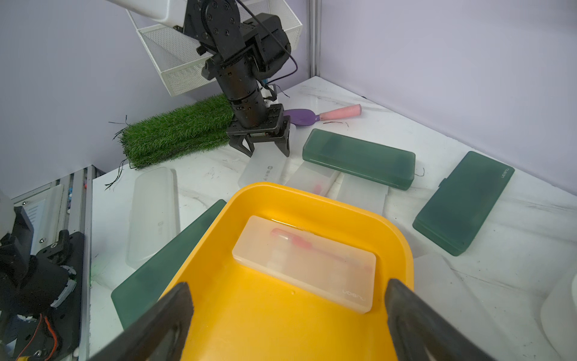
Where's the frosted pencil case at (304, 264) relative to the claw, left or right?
Right, no doubt.
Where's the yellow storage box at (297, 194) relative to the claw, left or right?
Right, no doubt.
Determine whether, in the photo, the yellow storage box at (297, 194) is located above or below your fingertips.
In the photo, the yellow storage box at (297, 194) is above the fingertips.
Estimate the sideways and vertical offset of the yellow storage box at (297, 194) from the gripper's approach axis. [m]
Aligning the claw with the yellow storage box at (297, 194) in the gripper's own frame takes 0.016 meters right and 0.068 meters down.
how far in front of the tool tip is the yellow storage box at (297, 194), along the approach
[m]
Something like 0.195 meters.
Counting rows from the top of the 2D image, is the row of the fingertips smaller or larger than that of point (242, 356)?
The row number is smaller for the fingertips.
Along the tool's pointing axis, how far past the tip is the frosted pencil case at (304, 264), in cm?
Something like 13.5 centimeters.
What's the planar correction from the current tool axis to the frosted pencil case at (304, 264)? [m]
It's 0.025 meters right and 0.135 meters down in the gripper's frame.
